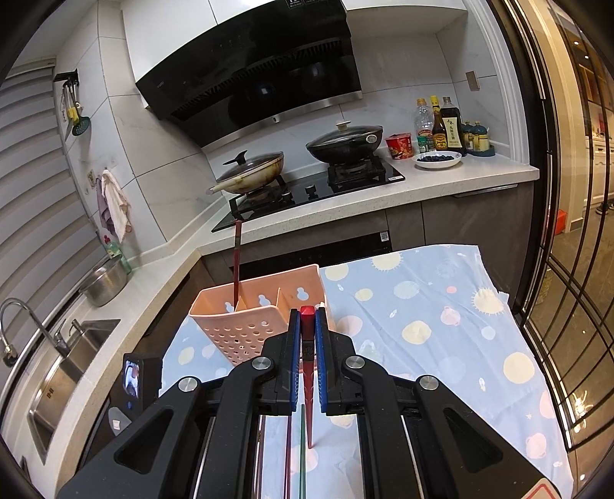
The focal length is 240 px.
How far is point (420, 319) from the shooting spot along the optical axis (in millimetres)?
341

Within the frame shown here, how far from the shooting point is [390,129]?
102.9 cm

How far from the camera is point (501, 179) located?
0.554m

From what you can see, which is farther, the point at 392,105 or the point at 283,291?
the point at 392,105

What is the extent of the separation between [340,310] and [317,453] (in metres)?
0.252

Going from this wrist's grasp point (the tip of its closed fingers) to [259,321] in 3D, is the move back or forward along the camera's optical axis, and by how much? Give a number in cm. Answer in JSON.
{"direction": "forward", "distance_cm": 14.8}

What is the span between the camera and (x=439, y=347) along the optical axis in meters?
0.286

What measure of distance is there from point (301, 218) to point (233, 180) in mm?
351

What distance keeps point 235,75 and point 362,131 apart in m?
0.555

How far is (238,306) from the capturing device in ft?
1.066

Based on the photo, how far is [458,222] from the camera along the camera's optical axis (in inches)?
26.44

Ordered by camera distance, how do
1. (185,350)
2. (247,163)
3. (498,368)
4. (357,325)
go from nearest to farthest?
(498,368) → (357,325) → (185,350) → (247,163)

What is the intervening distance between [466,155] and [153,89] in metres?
1.374

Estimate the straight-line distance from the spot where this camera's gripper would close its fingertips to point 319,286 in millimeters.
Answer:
177

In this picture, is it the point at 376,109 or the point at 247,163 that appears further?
the point at 376,109

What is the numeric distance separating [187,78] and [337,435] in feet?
3.794

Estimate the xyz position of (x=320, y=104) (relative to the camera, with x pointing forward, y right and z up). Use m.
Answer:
(0.957, 0.056, 0.725)

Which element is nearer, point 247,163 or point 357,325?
point 357,325

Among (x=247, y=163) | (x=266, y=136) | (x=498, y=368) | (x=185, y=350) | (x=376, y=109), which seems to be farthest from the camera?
(x=266, y=136)

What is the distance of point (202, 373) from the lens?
0.374m

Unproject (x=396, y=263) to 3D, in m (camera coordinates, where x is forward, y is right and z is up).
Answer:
(0.469, 0.180, -0.011)

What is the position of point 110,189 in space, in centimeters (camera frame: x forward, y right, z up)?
(68.2, -80.2, 27.8)

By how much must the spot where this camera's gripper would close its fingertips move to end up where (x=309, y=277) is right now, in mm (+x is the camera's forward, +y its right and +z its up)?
(183, -1, 11)

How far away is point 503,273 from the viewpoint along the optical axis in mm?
756

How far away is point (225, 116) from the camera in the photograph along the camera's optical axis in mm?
963

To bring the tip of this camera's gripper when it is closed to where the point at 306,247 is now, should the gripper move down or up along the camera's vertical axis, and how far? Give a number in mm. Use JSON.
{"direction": "up", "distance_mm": 72}

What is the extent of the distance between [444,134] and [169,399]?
3.761 feet
